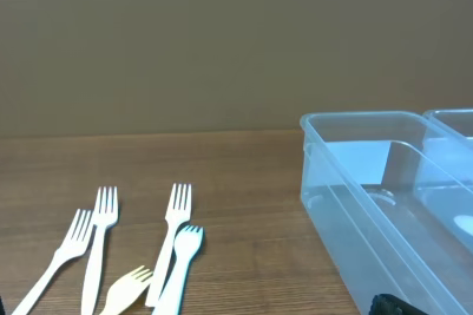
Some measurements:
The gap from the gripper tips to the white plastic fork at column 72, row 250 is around 0.306 m.
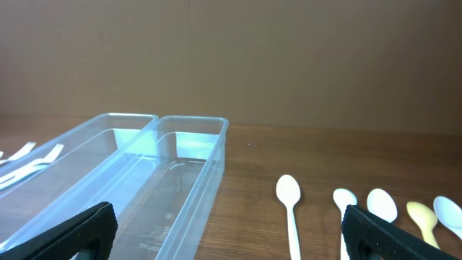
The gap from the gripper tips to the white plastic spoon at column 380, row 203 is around 0.336 m.
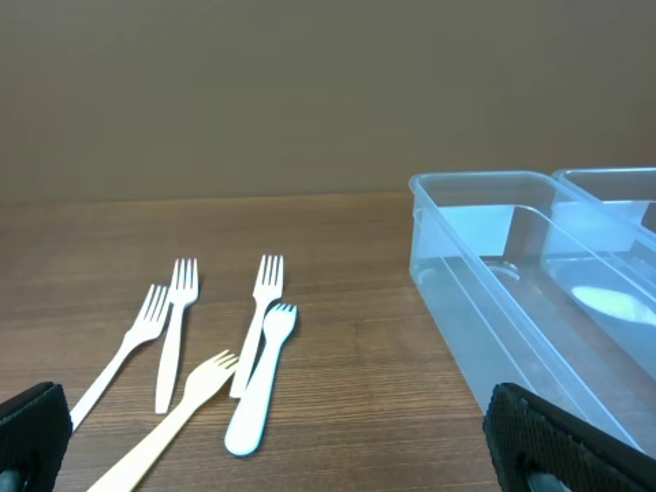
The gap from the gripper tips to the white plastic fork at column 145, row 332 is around 0.306 m.
